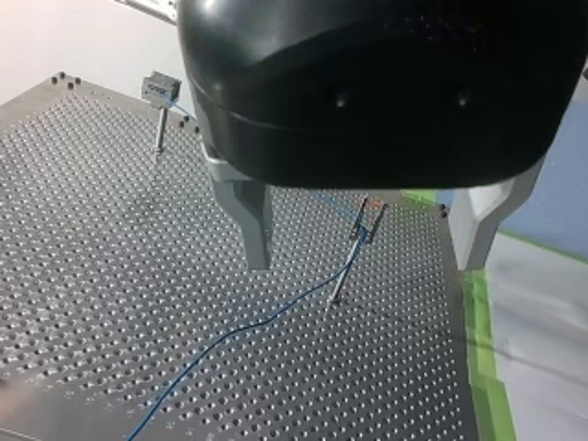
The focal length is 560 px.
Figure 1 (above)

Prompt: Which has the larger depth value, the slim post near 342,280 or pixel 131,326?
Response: the slim post near 342,280

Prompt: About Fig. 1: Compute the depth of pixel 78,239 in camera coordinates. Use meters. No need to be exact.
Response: 0.72 m

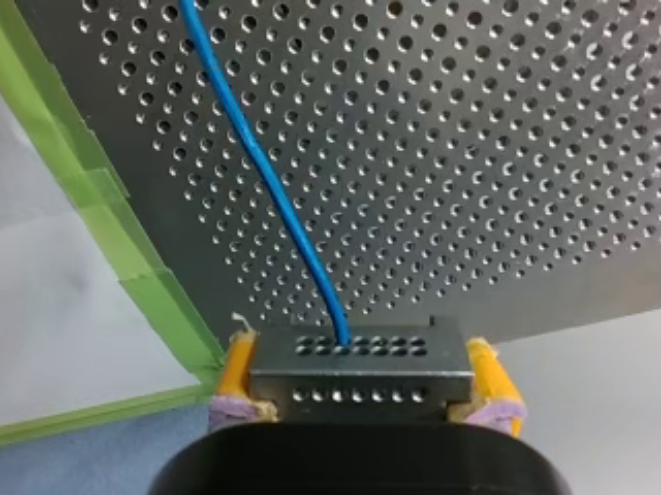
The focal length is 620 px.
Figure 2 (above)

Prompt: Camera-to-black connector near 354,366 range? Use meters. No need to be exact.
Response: 0.11 m

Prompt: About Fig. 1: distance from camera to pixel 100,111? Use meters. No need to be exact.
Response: 1.02 m

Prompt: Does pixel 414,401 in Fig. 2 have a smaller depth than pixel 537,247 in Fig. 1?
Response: yes

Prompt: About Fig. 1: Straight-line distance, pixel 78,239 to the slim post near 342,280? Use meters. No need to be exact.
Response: 0.34 m

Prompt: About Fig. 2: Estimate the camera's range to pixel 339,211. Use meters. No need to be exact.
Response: 0.43 m

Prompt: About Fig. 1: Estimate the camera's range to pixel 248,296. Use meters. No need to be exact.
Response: 0.72 m

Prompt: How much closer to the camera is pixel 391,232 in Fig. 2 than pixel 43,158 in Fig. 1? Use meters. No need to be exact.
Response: 0.41 m

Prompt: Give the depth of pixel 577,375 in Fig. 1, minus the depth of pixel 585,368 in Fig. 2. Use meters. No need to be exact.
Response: 0.28 m

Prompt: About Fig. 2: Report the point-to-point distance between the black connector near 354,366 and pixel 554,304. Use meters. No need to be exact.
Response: 0.40 m

